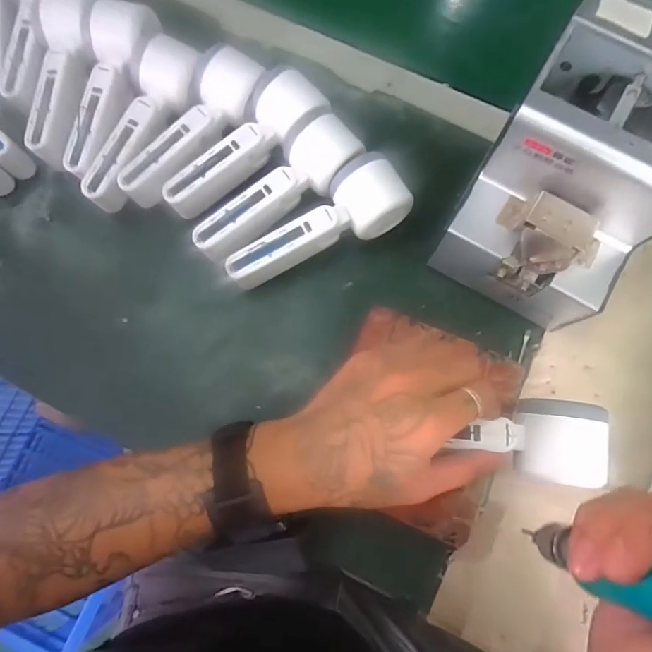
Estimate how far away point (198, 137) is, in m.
0.38
